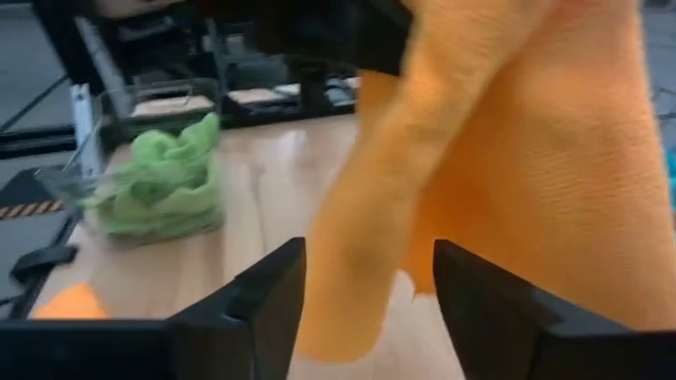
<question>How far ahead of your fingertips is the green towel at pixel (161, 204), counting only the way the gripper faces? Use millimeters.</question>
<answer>248 millimeters</answer>
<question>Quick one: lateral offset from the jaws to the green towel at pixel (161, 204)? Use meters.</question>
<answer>0.206 meters to the left</answer>
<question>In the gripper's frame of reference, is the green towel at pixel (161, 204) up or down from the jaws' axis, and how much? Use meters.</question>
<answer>0.088 meters down</answer>
